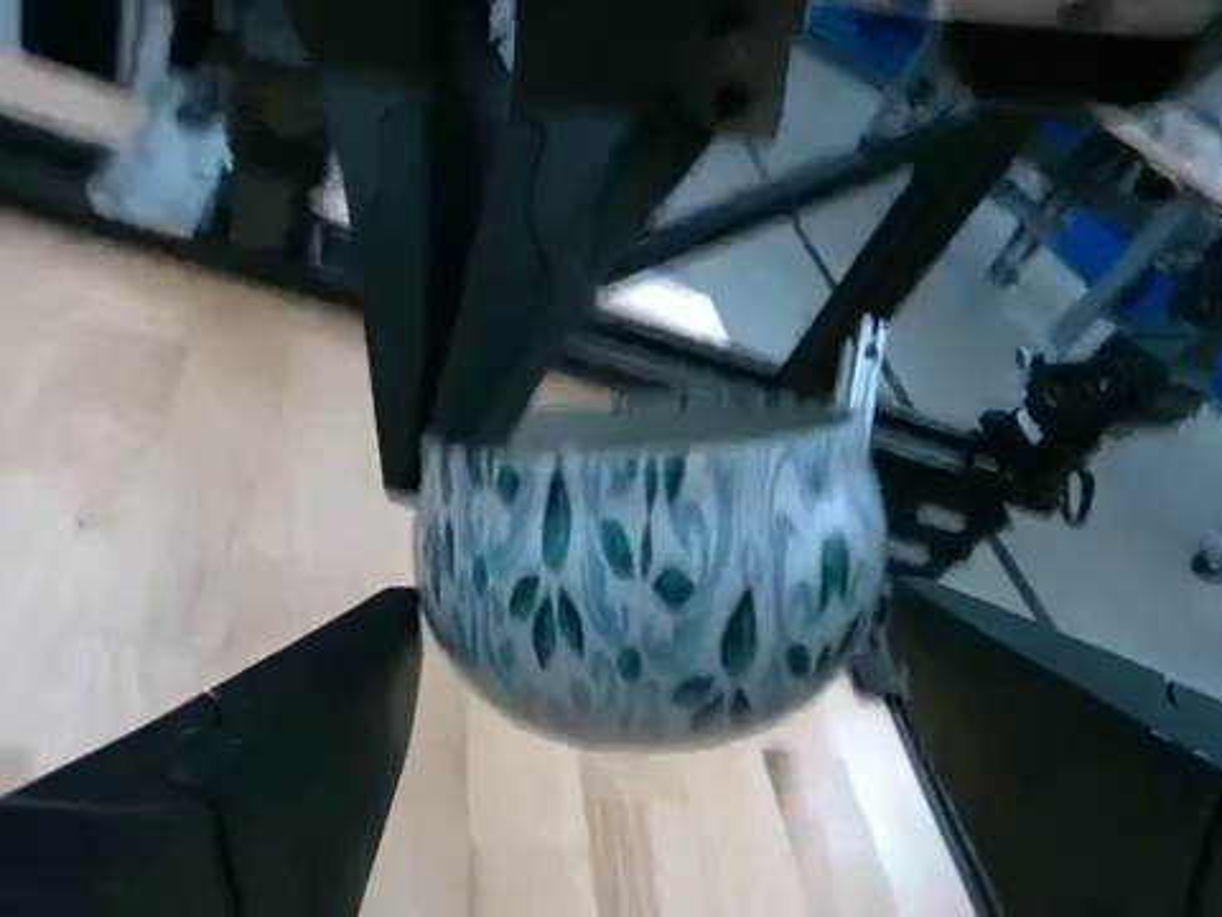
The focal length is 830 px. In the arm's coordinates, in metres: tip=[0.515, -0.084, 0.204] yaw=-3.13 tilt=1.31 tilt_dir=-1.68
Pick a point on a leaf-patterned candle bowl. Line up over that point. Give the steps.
Leaf-patterned candle bowl: pixel (642, 584)
Going straight down, the gripper lands at: (650, 610)
Gap right in the picture ≈ -0.010 m
Gap up in the picture ≈ -0.016 m (measured parallel to the ground, though from here the point appears above the landing spot)
Picture right, in the arm's axes = (cos(yaw), sin(yaw)) = (cos(-3.13), sin(-3.13)) = (-1.000, -0.012)
Picture up, in the arm's axes = (-sin(yaw), cos(yaw)) = (0.012, -1.000)
Move = gap right · picture right + gap up · picture up = -0.010 · (-1.000, -0.012) + (-0.016) · (0.012, -1.000) = (0.010, 0.016) m
Goal = tip + move = (0.515, -0.084) + (0.010, 0.016) = (0.525, -0.068) m
Length of the move = √(0.010² + 0.016²) = 0.019 m
Lined up already (within 0.02 m)? 0.019 < 0.02, so yes
